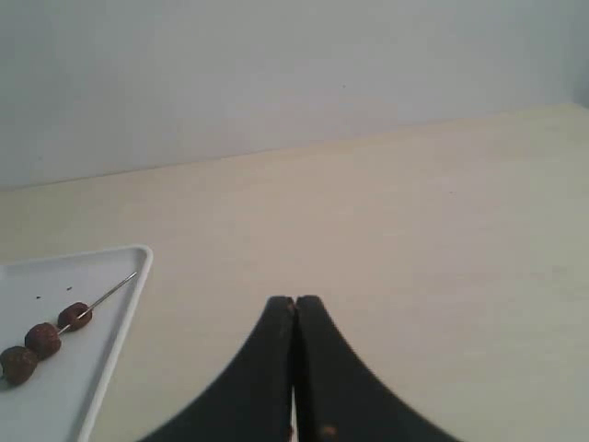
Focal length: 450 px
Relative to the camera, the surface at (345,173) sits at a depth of 60.7cm.
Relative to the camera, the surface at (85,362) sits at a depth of 37.4cm.
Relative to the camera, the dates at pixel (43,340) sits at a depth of 38.1cm.
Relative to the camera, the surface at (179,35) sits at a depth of 60.2cm.
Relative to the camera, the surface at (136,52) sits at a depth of 61.0cm.
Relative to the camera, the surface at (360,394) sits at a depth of 7.4cm.
